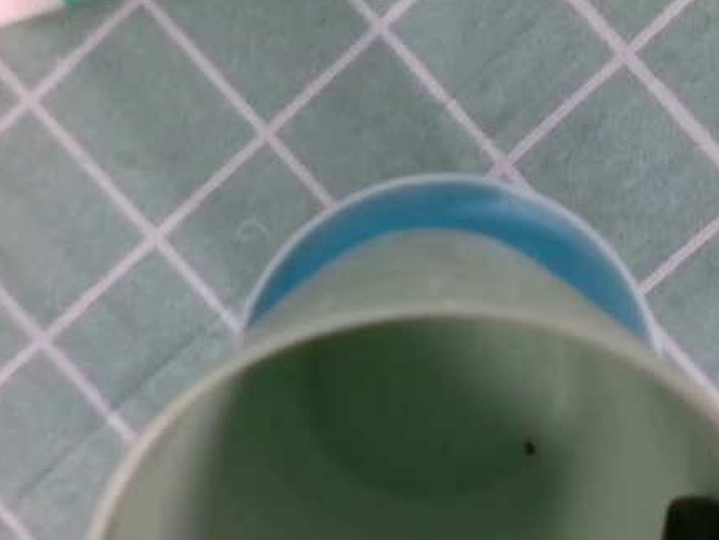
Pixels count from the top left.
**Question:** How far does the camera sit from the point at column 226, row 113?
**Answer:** Around 26.8cm.

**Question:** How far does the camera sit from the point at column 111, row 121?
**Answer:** Around 26.8cm.

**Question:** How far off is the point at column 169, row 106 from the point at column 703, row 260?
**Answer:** Around 14.7cm.

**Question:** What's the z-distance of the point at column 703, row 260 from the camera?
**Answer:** Around 26.9cm.

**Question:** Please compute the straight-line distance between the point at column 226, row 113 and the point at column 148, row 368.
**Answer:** Around 7.2cm.

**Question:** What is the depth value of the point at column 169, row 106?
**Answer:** Around 26.8cm.

